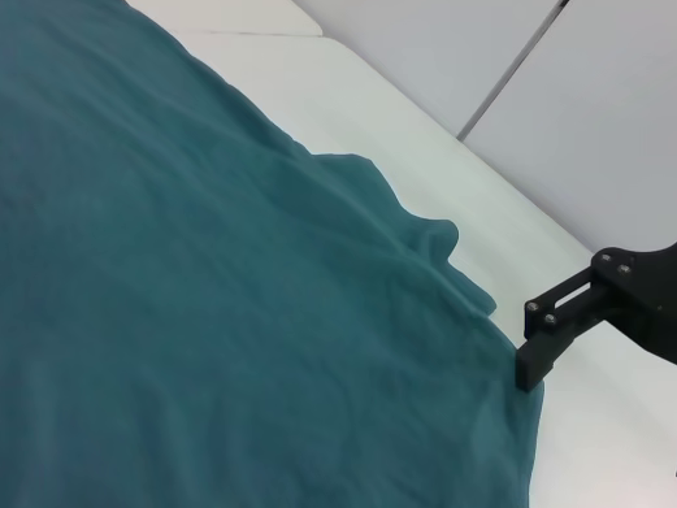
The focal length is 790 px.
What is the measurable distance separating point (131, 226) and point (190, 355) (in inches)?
3.13

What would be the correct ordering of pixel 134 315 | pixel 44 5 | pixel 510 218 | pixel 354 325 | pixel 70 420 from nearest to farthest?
pixel 70 420 → pixel 134 315 → pixel 354 325 → pixel 44 5 → pixel 510 218

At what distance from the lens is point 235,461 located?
30.2 centimetres

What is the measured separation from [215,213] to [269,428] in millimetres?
146

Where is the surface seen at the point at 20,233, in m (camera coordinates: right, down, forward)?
(-0.131, -0.008, 0.333)

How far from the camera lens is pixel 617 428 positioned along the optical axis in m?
0.53

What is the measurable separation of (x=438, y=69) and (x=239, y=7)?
0.21m

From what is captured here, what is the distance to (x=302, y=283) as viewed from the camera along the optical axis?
0.42m

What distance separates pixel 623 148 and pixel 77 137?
0.54 m

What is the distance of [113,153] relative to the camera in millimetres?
422

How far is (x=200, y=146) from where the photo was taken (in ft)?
1.57

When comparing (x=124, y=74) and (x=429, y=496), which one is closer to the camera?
(x=429, y=496)

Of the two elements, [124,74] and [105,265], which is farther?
[124,74]

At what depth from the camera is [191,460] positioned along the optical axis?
0.29 m

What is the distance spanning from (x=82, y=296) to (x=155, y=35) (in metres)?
0.29

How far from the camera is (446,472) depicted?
36.3cm

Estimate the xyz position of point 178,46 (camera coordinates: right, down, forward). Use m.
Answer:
(-0.111, -0.145, 0.565)

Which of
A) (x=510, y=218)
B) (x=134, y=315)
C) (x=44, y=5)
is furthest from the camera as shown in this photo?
(x=510, y=218)

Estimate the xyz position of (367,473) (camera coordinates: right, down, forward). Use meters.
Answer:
(0.012, 0.094, 0.337)

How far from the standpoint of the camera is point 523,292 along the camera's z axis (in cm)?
61.3

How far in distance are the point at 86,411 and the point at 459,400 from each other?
0.644ft

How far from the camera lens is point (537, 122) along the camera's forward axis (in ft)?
2.59
